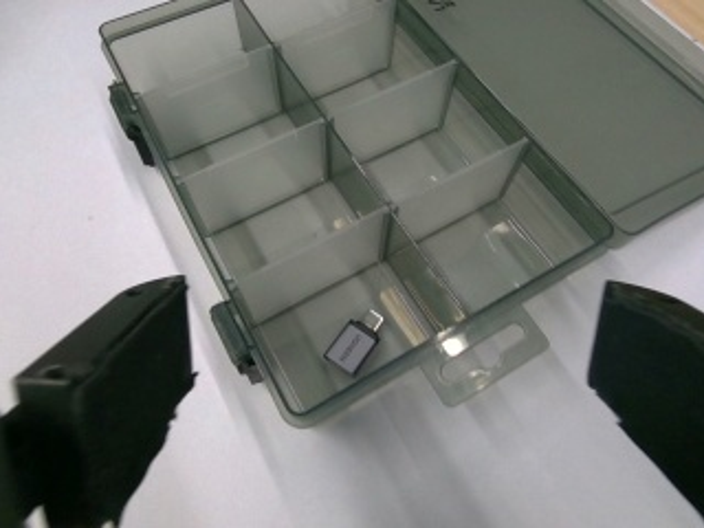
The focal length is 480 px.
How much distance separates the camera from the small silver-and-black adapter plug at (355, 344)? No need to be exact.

19 centimetres.

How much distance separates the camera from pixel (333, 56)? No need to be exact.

23 centimetres.

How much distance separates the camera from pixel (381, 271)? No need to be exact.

21 centimetres.

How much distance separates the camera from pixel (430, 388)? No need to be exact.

19 centimetres.

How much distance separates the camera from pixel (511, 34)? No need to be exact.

27 centimetres.

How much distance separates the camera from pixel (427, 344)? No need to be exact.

15 centimetres.

